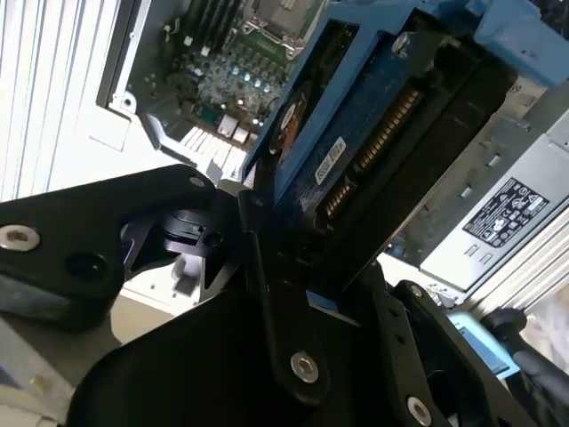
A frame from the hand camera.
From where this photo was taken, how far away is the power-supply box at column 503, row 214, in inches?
13.2 inches.
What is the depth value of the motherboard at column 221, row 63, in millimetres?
415 millimetres.
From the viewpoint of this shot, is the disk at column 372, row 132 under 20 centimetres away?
Yes.
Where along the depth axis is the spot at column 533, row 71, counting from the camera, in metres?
0.077 metres.
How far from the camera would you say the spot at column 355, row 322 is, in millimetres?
100 millimetres.
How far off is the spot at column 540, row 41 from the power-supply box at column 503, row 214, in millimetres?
307 millimetres.
